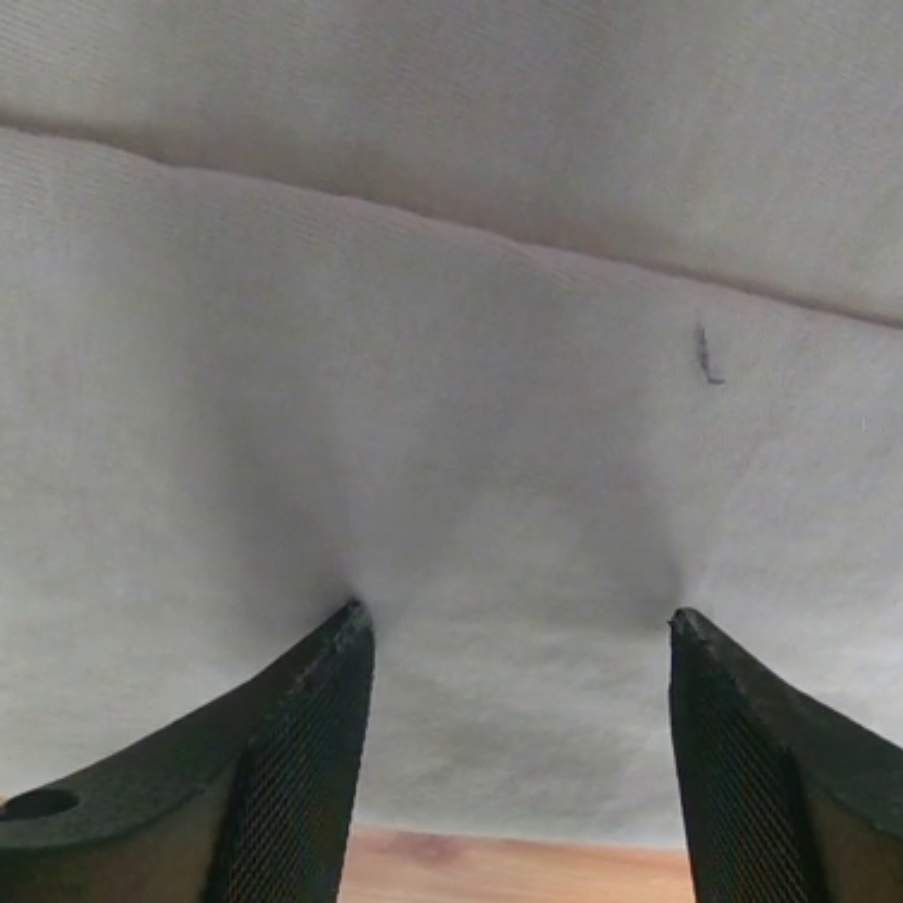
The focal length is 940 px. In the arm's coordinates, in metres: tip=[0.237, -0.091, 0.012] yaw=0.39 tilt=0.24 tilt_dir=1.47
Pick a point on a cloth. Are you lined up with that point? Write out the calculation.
Cloth: pixel (510, 287)
Going straight down, the gripper lands at: (514, 612)
Offset right in the picture ≈ 0.000 m
Offset up in the picture ≈ 0.057 m
Picture right, in the arm's axes = (cos(yaw), sin(yaw)) = (cos(0.39), sin(0.39)) = (0.925, 0.380)
Picture up, in the arm's axes = (-sin(yaw), cos(yaw)) = (-0.380, 0.925)
Move = offset right × picture right + offset up × picture up = 0.000 × (0.925, 0.380) + 0.057 × (-0.380, 0.925) = (-0.022, 0.053) m
Target = tip + move = (0.237, -0.091) + (-0.022, 0.053) = (0.215, -0.038) m
Distance to move = √((-0.022)² + 0.053²) = 0.057 m
Lined up (within 0.02 m)? 0.057 ≥ 0.02, so no
